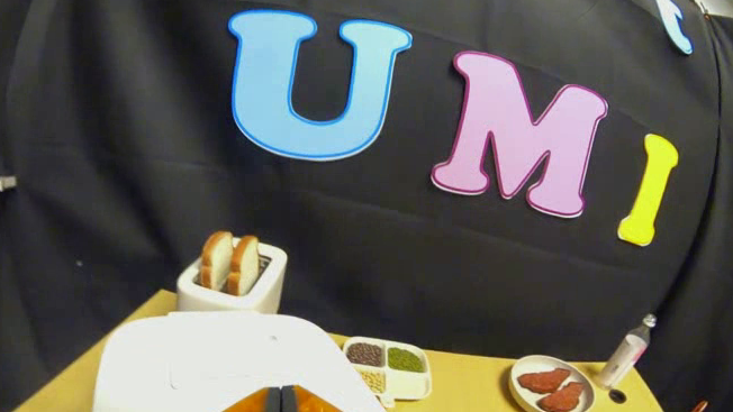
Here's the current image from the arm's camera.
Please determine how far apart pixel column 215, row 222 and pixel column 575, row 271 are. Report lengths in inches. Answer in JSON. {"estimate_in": 31.1}
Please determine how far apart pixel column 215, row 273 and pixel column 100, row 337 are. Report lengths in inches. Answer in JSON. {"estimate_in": 22.8}
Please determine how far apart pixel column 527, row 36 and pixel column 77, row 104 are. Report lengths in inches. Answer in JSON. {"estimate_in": 37.1}
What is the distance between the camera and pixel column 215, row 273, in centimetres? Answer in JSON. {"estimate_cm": 46.0}
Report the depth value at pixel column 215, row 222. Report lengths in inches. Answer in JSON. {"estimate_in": 25.6}
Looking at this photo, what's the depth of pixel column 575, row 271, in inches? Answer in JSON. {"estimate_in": 28.1}
